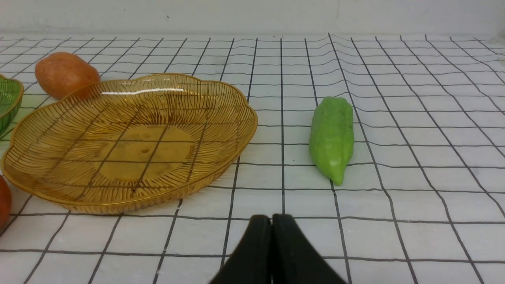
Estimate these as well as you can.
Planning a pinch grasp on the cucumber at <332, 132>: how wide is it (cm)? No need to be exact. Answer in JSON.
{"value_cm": 4}

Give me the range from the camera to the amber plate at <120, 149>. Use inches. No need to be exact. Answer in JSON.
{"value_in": 16}

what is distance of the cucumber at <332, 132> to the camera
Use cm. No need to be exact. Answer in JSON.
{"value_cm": 36}

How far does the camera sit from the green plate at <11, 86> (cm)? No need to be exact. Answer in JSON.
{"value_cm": 46}

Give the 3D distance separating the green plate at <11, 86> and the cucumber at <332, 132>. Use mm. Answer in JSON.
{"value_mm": 407}

